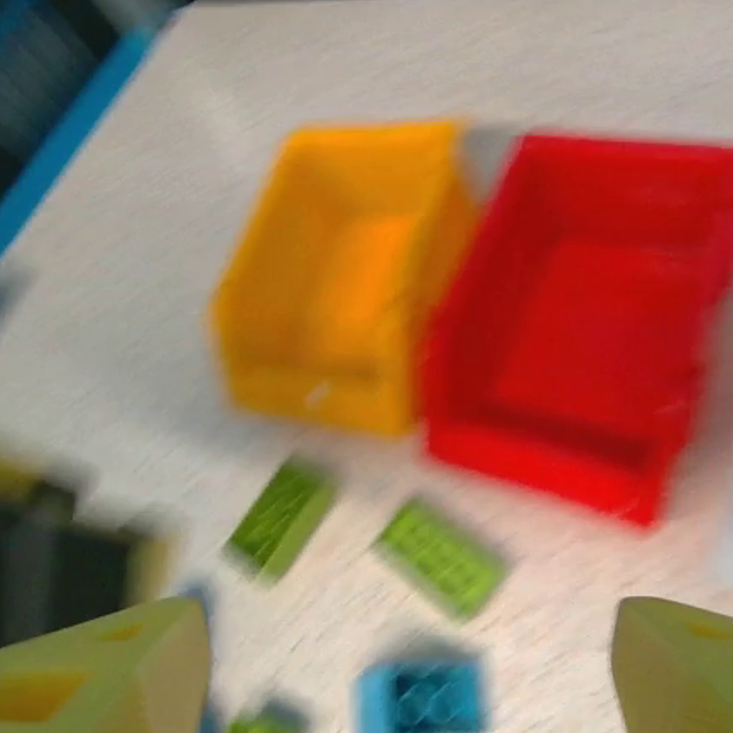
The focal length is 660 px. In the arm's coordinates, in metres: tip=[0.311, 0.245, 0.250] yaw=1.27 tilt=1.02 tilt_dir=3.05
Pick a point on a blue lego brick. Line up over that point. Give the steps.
Blue lego brick: at (406, 700)
Where the gripper would land: (584, 720)
Gap right in the image ≈ -0.074 m
Gap up in the image ≈ 0.009 m
Image right, in the arm's axes = (cos(yaw), sin(yaw)) = (cos(1.27), sin(1.27)) = (0.296, 0.955)
Image up, in the arm's axes = (-sin(yaw), cos(yaw)) = (-0.955, 0.296)
Move = gap right × image right + gap up × image up = -0.074 × (0.296, 0.955) + 0.009 × (-0.955, 0.296) = (-0.030, -0.068) m
Target = tip + move = (0.311, 0.245) + (-0.030, -0.068) = (0.281, 0.177) m
Length of the move = √((-0.030)² + (-0.068)²) = 0.074 m
Lined up already (within 0.02 m)? 0.074 ≥ 0.02, so no
